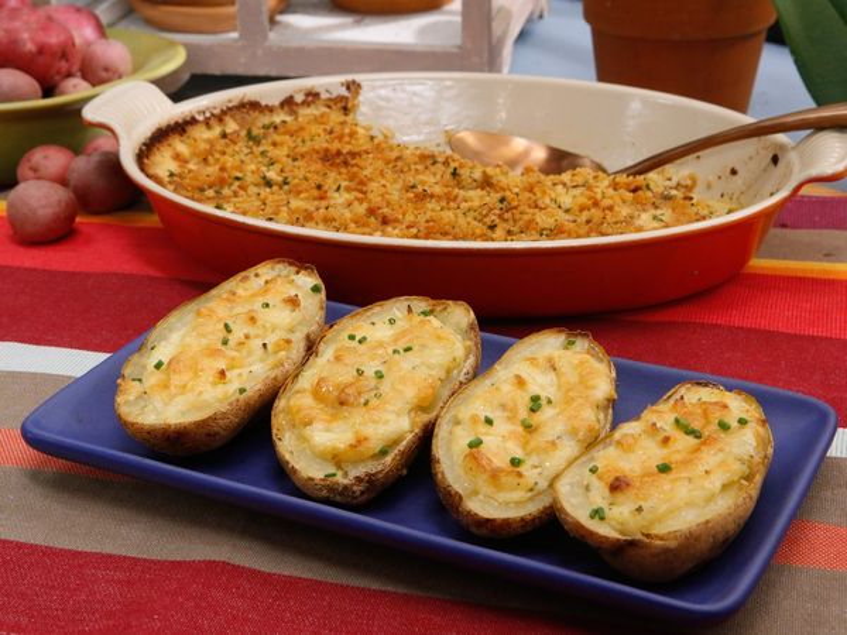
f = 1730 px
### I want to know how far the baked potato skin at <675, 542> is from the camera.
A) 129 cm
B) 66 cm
B

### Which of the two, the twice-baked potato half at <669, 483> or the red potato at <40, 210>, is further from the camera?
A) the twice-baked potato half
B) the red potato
B

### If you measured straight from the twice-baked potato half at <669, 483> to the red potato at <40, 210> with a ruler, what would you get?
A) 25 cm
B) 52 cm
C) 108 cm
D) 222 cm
B

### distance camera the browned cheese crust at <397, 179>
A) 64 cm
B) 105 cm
B

